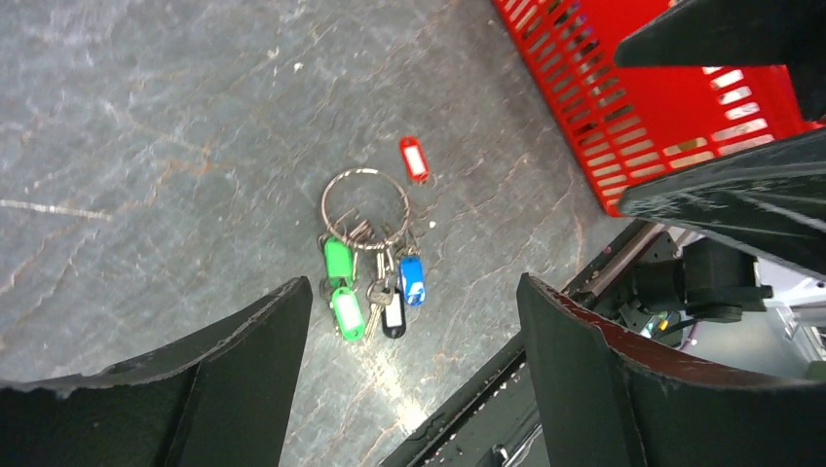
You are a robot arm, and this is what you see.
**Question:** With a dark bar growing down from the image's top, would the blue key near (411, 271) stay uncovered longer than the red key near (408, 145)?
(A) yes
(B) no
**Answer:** A

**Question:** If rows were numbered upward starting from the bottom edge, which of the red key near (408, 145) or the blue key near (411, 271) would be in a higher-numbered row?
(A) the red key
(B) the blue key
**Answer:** A

